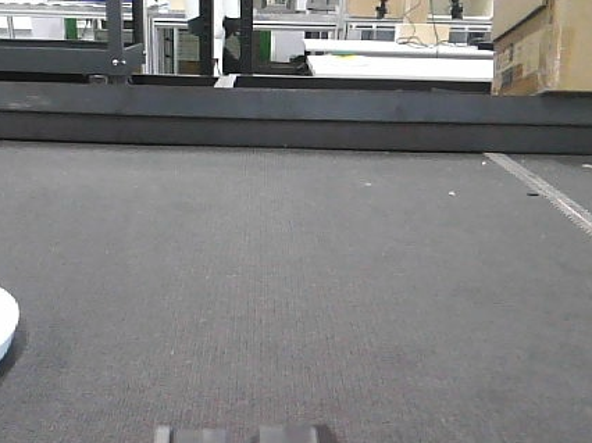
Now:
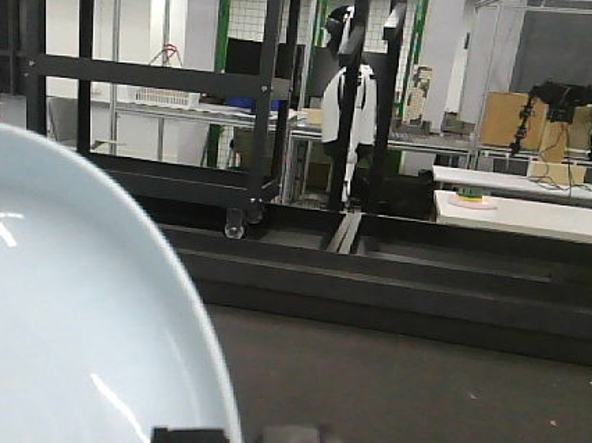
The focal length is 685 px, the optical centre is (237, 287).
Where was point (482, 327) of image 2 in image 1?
[371, 127]
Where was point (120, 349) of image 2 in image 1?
out of view
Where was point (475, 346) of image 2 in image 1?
[365, 150]
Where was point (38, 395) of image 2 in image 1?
out of view
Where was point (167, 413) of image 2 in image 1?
out of view
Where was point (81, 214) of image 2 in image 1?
out of view
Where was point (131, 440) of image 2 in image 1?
out of view
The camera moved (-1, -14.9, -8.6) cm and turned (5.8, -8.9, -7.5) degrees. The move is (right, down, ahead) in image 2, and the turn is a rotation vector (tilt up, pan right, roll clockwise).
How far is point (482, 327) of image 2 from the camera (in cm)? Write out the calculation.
Match in image 1: (371, 127)
Lens distortion: small
With the camera's turn undone = (371, 127) rotated by (-5.8, 8.9, 7.5) degrees = (498, 219)
Disparity in y = 219 − 327 = -108 px
Pixels from centre = 219 − 287 = -68 px
Depth = (focal length × move down − pixels from centre × move ahead) / disparity = (685 × (-14.9) − (-68) × (-8.6)) / (-108) = (-10206.5 − 584.8) / (-108) = -10791.3 / (-108) = 99.9 cm
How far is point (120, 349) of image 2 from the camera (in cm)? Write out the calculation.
Match in image 1: out of view, so can't triangulate
Estimated depth ≈ 16.9 cm
